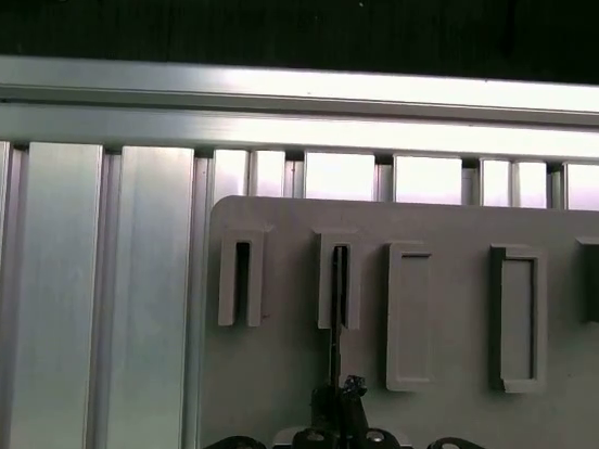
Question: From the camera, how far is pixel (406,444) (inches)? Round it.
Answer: 5 inches

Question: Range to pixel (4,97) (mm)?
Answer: 185 millimetres

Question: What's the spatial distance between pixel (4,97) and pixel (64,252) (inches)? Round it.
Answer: 3 inches

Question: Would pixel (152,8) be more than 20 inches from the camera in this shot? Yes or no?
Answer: Yes

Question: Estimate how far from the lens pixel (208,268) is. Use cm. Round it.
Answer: 18 centimetres

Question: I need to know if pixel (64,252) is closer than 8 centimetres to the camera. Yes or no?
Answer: No

